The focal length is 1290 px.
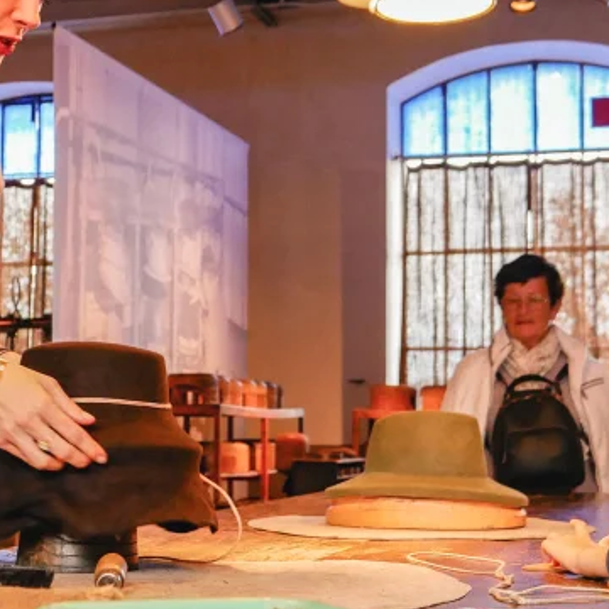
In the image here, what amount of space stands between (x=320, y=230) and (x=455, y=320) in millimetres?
1479

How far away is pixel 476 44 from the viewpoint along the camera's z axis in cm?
1135

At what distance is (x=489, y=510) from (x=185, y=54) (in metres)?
10.2

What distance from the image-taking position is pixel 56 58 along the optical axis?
811cm

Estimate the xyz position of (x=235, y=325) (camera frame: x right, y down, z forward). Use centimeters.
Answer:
(-62, 19, 1159)

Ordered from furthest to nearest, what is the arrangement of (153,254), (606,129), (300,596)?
1. (606,129)
2. (153,254)
3. (300,596)

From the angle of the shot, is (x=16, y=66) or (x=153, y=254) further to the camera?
(x=16, y=66)

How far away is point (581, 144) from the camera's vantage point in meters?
11.6

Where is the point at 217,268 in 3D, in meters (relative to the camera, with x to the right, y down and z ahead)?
(-0.75, -0.32, 11.14)

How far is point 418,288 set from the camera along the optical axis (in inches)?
467

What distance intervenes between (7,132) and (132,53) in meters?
1.60

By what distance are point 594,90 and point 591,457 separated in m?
7.55

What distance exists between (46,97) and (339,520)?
10850mm

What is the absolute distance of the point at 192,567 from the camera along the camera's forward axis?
163 centimetres

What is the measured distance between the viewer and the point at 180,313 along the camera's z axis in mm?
10270

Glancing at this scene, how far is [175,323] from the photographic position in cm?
1015

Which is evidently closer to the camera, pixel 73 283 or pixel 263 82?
pixel 73 283

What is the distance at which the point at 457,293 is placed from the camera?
463 inches

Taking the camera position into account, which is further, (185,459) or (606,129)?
(606,129)

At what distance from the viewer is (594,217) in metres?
11.5

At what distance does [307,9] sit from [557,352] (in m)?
7.57

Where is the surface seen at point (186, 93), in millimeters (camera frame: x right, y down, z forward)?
(-1114, -1994, 12103)

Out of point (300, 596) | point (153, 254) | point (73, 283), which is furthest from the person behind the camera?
point (153, 254)
